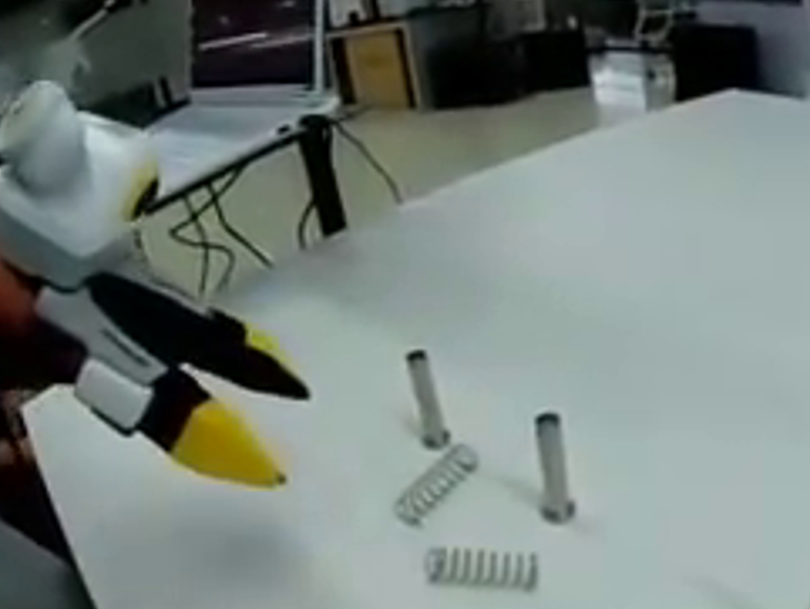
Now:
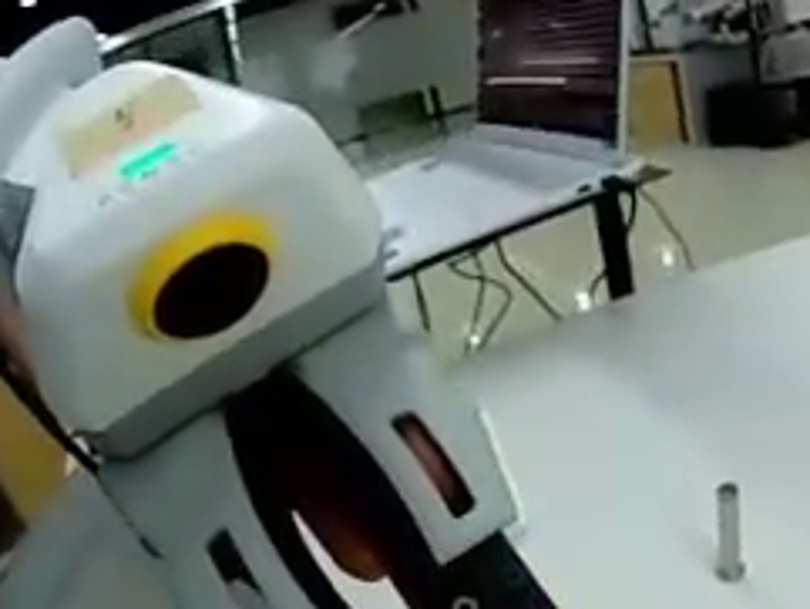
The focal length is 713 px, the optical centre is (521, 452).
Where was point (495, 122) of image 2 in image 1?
[206, 86]
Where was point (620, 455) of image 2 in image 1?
[331, 362]
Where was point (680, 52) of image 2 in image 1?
[406, 18]
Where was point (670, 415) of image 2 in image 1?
[377, 322]
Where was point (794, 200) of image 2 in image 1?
[522, 151]
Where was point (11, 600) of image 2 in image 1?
out of view
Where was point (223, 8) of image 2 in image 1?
out of view
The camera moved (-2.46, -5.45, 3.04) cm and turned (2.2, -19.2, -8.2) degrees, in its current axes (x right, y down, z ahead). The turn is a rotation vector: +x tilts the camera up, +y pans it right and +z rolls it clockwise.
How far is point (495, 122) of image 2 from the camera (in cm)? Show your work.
Match in image 1: (206, 86)
Lens distortion: too large to triangulate
Estimated depth: about 79.4 cm
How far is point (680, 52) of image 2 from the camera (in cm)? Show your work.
Match in image 1: (406, 18)
Lens distortion: too large to triangulate
Estimated depth: about 454.5 cm
